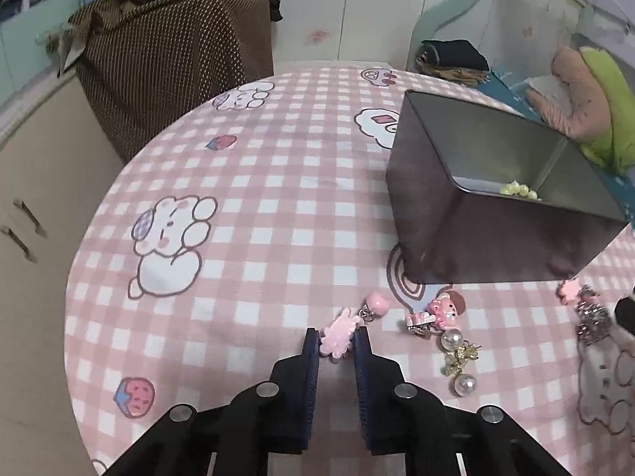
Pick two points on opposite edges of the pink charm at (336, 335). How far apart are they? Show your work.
Physical size ≈ 2.5 cm
Opposite edges: (327, 355), (350, 310)
Apparent size = √((350 - 327)² + (355 - 310)²) = 51 px
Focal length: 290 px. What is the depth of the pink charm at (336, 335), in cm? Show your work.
Depth = focal length × physical size / apparent size = 290 × 2.5 / 51 = 14.2 cm
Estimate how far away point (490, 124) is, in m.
0.16
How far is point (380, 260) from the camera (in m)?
0.16
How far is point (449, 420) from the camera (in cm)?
6.6
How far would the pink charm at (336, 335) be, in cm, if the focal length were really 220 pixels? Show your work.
Depth = focal length × physical size / apparent size = 220 × 2.5 / 51 = 10.8 cm
